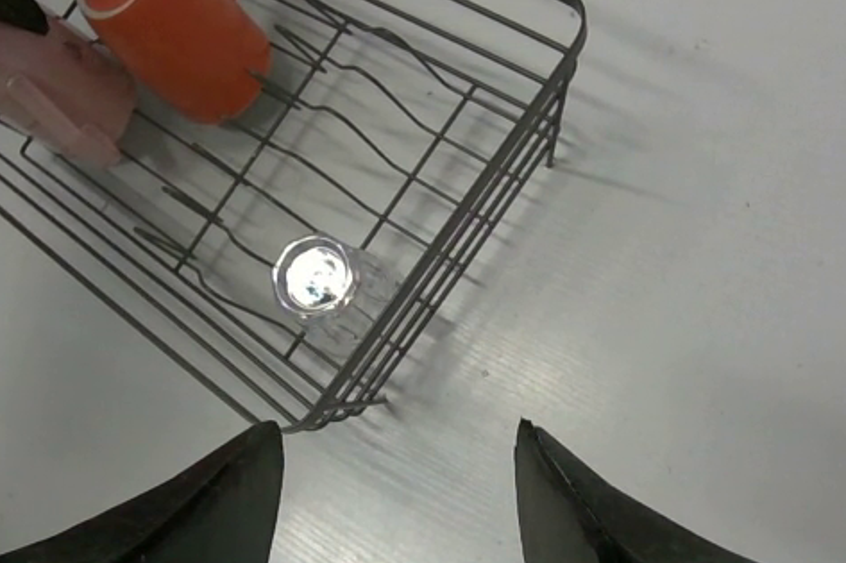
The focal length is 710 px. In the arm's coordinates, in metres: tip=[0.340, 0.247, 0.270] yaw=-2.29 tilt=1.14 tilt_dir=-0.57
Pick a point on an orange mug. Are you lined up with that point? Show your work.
Orange mug: at (174, 25)
Going straight down, the gripper lands at: (564, 496)
Gap right in the image ≈ -0.198 m
Gap up in the image ≈ 0.268 m
Image right, in the arm's axes = (cos(yaw), sin(yaw)) = (cos(-2.29), sin(-2.29)) = (-0.659, -0.752)
Image up, in the arm's axes = (-sin(yaw), cos(yaw)) = (0.752, -0.659)
Move = gap right × image right + gap up × image up = -0.198 × (-0.659, -0.752) + 0.268 × (0.752, -0.659) = (0.332, -0.028) m
Target = tip + move = (0.340, 0.247) + (0.332, -0.028) = (0.672, 0.219) m
Distance to move = √(0.332² + (-0.028)²) = 0.333 m
Lined up (within 0.02 m)? 0.333 ≥ 0.02, so no
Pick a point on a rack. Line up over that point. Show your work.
Rack: at (403, 120)
Going straight down, the gripper lands at: (564, 496)
Gap right in the image ≈ -0.093 m
Gap up in the image ≈ 0.246 m
Image right, in the arm's axes = (cos(yaw), sin(yaw)) = (cos(-2.29), sin(-2.29)) = (-0.659, -0.752)
Image up, in the arm's axes = (-sin(yaw), cos(yaw)) = (0.752, -0.659)
Move = gap right × image right + gap up × image up = -0.093 × (-0.659, -0.752) + 0.246 × (0.752, -0.659) = (0.246, -0.092) m
Target = tip + move = (0.340, 0.247) + (0.246, -0.092) = (0.586, 0.155) m
Distance to move = √(0.246² + (-0.092)²) = 0.263 m
Lined up before the move (within 0.02 m)? 0.263 ≥ 0.02, so no
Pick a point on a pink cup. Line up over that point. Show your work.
Pink cup: at (70, 97)
Going straight down, the gripper lands at: (564, 496)
Gap right in the image ≈ -0.291 m
Gap up in the image ≈ 0.254 m
Image right, in the arm's axes = (cos(yaw), sin(yaw)) = (cos(-2.29), sin(-2.29)) = (-0.659, -0.752)
Image up, in the arm's axes = (-sin(yaw), cos(yaw)) = (0.752, -0.659)
Move = gap right × image right + gap up × image up = -0.291 × (-0.659, -0.752) + 0.254 × (0.752, -0.659) = (0.383, 0.051) m
Target = tip + move = (0.340, 0.247) + (0.383, 0.051) = (0.723, 0.298) m
Distance to move = √(0.383² + 0.051²) = 0.386 m
Lined up before the move (within 0.02 m)? 0.386 ≥ 0.02, so no
